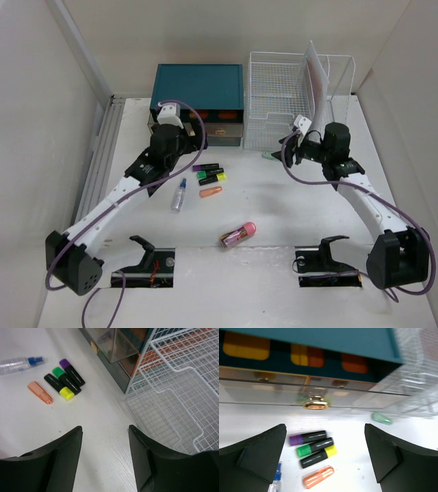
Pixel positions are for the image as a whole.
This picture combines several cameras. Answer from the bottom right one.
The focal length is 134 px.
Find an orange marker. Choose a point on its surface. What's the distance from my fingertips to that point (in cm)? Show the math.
Where the fingertips would meet: at (324, 426), depth: about 14.9 cm
Orange marker: at (319, 477), depth: about 34.6 cm
Ahead = object depth - fingertip depth = 34.6 - 14.9 = 19.7 cm
Right of the fingertips: about -2.1 cm
Down from the fingertips: about 15.4 cm
Straight-line distance = sqrt(ahead^2 + right^2 + down^2) = sqrt(19.7^2 + (-2.1)^2 + 15.4^2) = 25.1 cm
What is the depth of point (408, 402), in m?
0.55
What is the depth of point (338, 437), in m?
0.41
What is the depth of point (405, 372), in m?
0.27
